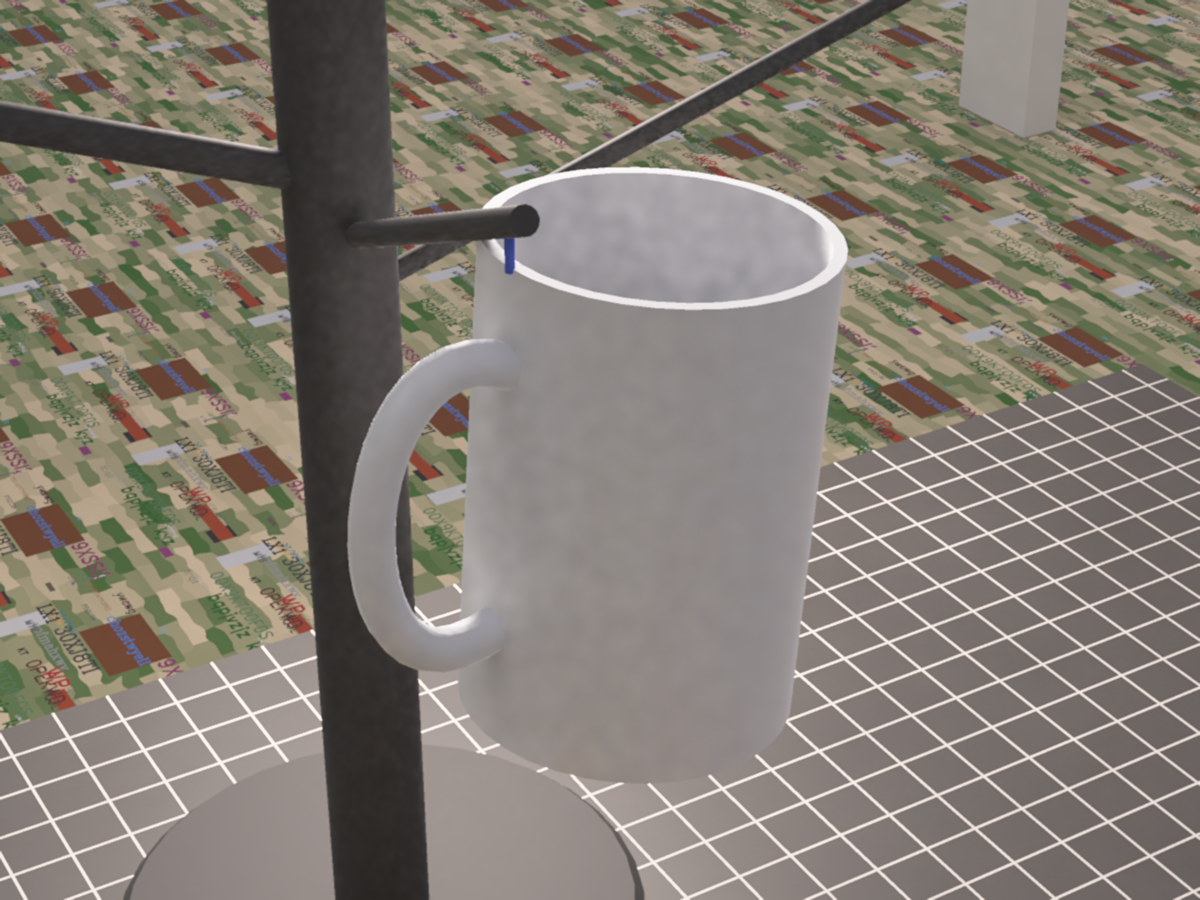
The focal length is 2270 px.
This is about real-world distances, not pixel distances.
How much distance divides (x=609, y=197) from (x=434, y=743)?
0.975 ft

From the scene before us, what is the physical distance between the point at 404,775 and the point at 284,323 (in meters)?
1.943

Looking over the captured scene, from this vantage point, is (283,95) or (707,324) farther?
(283,95)

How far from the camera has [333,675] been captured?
0.622 meters

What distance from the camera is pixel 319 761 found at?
734mm

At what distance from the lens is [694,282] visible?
52.8 cm

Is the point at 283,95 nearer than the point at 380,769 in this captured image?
Yes

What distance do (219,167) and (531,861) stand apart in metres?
0.255

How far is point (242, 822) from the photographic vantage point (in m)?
0.707

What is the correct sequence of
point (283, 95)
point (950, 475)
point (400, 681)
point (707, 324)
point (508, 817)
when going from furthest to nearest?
1. point (950, 475)
2. point (508, 817)
3. point (400, 681)
4. point (283, 95)
5. point (707, 324)

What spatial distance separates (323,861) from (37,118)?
0.885 ft

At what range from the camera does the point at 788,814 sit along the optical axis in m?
0.733

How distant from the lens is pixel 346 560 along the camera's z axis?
1.968 feet

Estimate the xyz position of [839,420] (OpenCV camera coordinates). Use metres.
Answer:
(0.248, -0.031, 2.356)

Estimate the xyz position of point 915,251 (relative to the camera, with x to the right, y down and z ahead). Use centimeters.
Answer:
(37.6, -23.7, 270.9)

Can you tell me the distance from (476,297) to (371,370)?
0.313ft

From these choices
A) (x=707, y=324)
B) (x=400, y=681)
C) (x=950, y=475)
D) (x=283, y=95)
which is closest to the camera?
(x=707, y=324)

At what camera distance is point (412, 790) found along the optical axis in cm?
64.6

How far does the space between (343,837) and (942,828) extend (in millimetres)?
198

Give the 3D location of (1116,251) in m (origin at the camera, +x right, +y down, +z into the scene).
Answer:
(0.615, -0.237, 2.709)

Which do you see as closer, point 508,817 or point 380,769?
point 380,769

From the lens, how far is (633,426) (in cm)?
46.3

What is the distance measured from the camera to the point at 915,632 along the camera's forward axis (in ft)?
2.694
